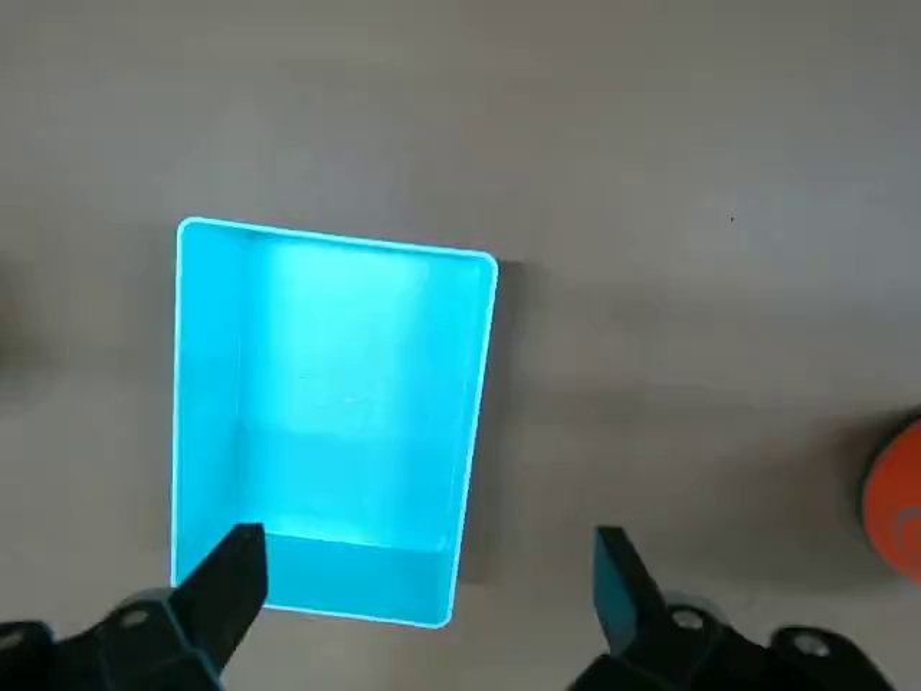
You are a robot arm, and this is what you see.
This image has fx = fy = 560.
Query: If we only count the gripper's forward direction, how far is the tray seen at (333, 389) from the fingertips? Give it in centimetres. Digits only.
Result: 37.9
Query: How far do I need to slide sideways to line up with the tray? Give it in centimetres. Digits only. Positive means left.
Result: 12.3
